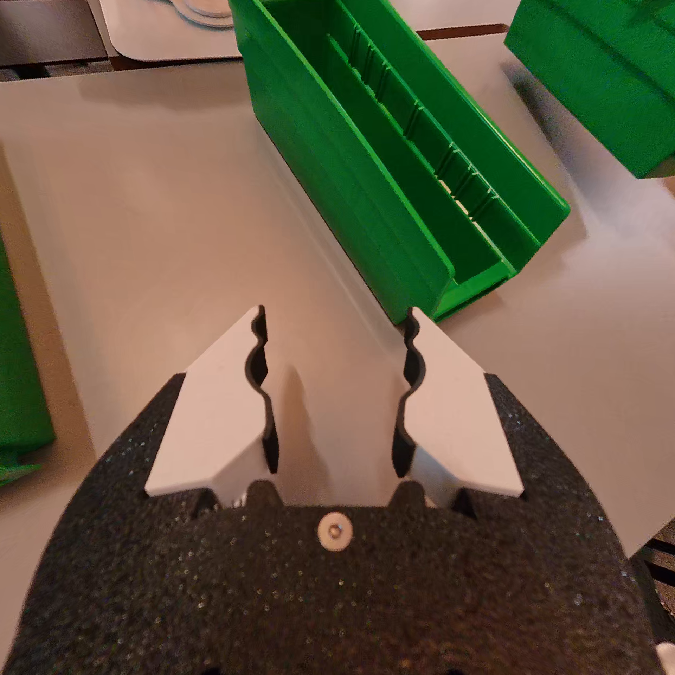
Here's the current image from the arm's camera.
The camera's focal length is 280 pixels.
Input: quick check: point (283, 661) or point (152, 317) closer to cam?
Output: I'd say point (283, 661).
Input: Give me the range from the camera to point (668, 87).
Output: Around 239 mm.
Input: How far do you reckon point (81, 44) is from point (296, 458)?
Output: My estimate is 445 mm.
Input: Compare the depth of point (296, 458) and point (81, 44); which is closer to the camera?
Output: The closer one is point (296, 458).
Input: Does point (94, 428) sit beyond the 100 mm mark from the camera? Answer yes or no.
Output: yes
